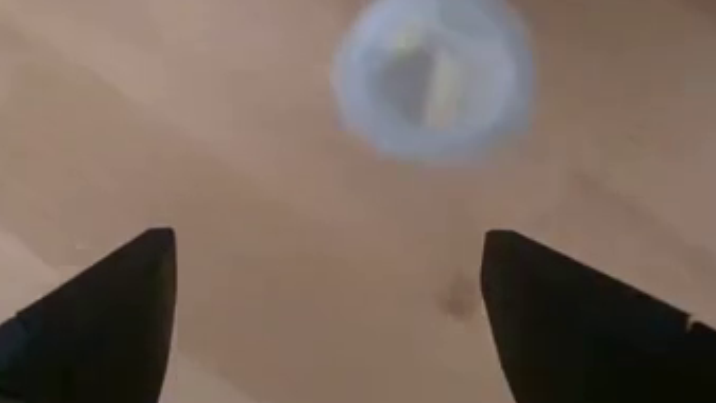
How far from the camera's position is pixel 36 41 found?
0.167 metres

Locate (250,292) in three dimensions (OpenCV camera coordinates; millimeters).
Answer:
(-28, 23, 177)

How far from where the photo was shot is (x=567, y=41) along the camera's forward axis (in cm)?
17.2

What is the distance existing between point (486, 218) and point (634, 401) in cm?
10.1

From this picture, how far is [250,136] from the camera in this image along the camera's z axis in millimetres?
172

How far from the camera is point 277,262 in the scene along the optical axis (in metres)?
0.176

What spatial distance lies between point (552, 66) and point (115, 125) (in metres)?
0.110

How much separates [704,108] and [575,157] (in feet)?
0.106

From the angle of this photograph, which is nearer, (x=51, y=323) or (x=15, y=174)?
(x=51, y=323)

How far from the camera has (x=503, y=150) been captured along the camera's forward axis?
17.5 cm

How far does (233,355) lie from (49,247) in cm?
5.6

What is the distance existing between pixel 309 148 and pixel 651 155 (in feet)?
0.273

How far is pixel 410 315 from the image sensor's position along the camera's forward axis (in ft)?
0.588

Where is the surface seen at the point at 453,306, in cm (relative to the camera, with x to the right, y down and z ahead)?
(2.3, 2.6, 17.9)

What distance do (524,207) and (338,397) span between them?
67 mm

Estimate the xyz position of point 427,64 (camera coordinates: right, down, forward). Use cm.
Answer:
(1.1, -2.2, 11.1)

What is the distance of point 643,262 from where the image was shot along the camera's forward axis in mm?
179

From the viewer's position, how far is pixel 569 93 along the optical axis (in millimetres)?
173

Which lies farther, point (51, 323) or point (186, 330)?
point (186, 330)

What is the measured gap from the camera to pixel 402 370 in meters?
0.181
